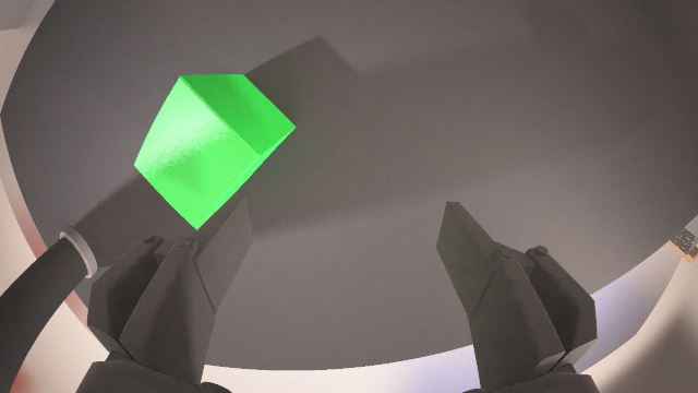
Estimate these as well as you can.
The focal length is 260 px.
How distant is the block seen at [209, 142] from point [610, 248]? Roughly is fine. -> Approx. 18 in
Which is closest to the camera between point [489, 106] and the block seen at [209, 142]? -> The block seen at [209, 142]
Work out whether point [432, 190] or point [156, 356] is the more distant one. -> Point [432, 190]
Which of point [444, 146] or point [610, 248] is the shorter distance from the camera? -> Point [444, 146]
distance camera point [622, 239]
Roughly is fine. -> Approx. 9 in
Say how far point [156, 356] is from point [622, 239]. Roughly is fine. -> Approx. 19 in
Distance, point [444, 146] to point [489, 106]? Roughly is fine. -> Approx. 2 in
